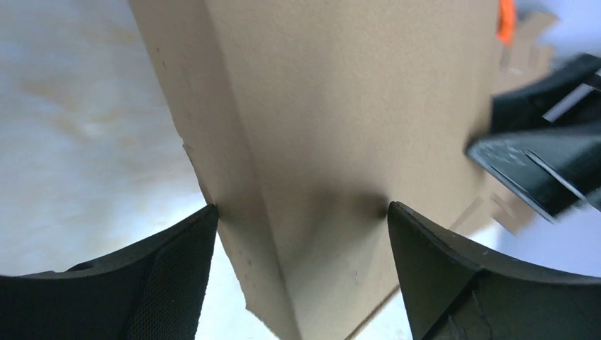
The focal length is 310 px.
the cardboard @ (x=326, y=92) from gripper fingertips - 0.07 m.
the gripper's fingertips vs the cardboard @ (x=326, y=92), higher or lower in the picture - Lower.
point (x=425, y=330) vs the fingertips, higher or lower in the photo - Lower.
